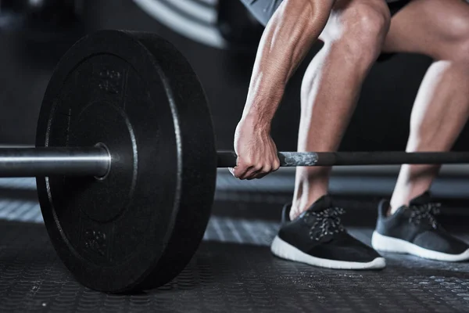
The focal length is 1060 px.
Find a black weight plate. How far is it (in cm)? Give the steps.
Location: (141, 169)
Edges: (125, 33), (130, 289)
Size in the image = √((130 − 125)² + (289 − 33)²) = 256 px
Actual size ≈ 46.6 cm
Depth = focal length × actual size / size in the image = 1060 × 46.6 / 256 = 193.0 cm
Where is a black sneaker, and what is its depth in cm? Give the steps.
Location: (323, 240)
Edges: (281, 225), (384, 261)
Size in the image = √((384 − 281)² + (261 − 225)²) = 109 px
Actual size ≈ 24.5 cm
Depth = focal length × actual size / size in the image = 1060 × 24.5 / 109 = 238.3 cm
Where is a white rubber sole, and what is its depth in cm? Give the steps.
Location: (318, 261)
Edges: (270, 249), (384, 267)
Size in the image = √((384 − 270)² + (267 − 249)²) = 115 px
Actual size ≈ 25.7 cm
Depth = focal length × actual size / size in the image = 1060 × 25.7 / 115 = 236.9 cm
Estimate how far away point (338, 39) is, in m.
2.362
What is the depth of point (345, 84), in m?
2.353
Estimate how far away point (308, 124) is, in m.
2.389
